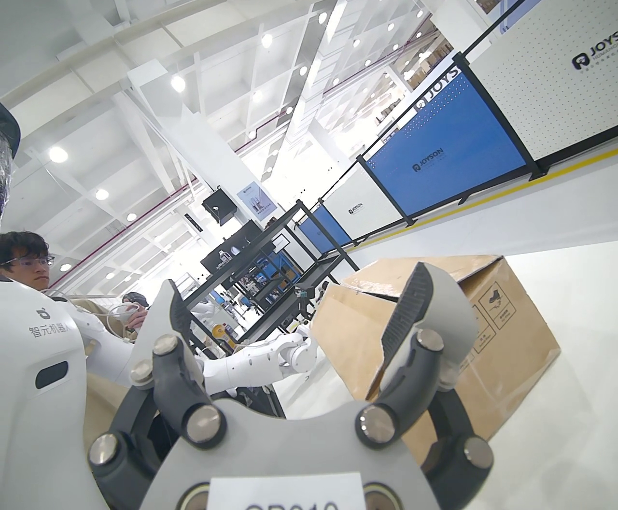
Question: Can you tell how far the box at 506,319 is from the camera?
Answer: 0.26m.

Question: Need to know how much deeper point 548,202 is than point 511,294.
Answer: 1.18m.

Question: What is the depth value of point 533,315?
Answer: 0.27m.

